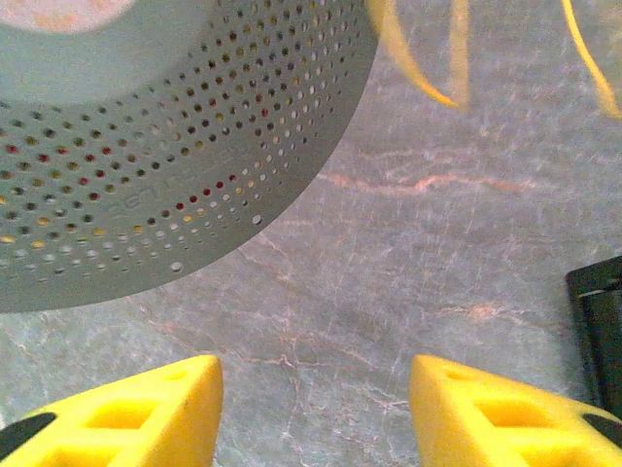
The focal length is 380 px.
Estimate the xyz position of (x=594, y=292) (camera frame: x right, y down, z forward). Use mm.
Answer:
(155, 34, 209)

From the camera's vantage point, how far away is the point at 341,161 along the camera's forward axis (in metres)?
0.359

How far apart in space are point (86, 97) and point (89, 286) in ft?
0.163

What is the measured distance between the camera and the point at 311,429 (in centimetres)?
27.0

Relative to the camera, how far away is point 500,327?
25.2 centimetres

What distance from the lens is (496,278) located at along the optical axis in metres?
0.266

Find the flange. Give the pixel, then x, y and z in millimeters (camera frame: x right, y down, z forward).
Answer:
(166,145), at (-38, -22, 97)

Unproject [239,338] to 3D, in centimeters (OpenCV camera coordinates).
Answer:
(-6.4, 9.1, 32.1)

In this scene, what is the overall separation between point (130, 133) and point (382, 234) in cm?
24.3

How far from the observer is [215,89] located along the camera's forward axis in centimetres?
9.7

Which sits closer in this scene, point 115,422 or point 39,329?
point 115,422

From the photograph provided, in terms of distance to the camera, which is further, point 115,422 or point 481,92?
point 481,92

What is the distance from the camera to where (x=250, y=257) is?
35.2 centimetres

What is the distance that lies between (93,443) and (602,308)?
0.239 metres

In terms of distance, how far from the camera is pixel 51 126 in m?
0.085

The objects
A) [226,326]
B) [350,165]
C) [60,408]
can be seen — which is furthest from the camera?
[350,165]

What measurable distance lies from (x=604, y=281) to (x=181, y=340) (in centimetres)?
31.9

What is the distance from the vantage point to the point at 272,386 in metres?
0.293
